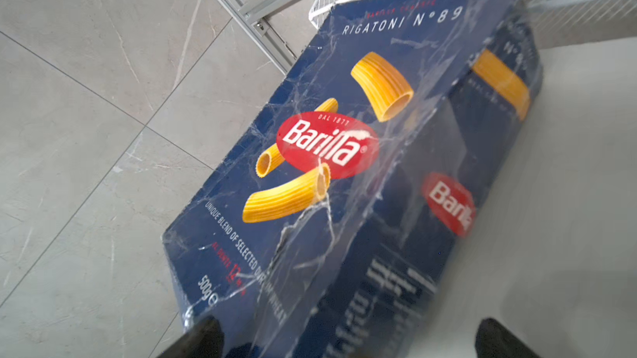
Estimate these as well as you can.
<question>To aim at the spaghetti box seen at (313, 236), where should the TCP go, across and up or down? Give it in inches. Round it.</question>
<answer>1 left, then 1 up</answer>
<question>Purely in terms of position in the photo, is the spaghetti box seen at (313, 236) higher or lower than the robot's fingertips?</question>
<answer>higher</answer>
